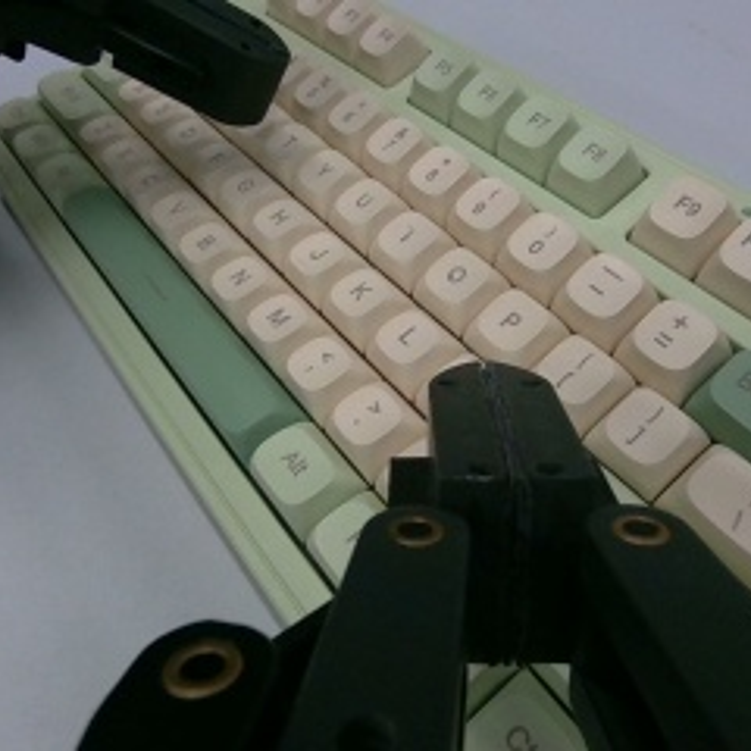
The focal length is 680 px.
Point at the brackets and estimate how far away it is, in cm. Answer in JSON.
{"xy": [577, 377], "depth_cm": 14.1}
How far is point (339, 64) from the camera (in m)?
0.221
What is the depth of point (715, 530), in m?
0.120
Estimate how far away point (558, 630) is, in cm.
7.5
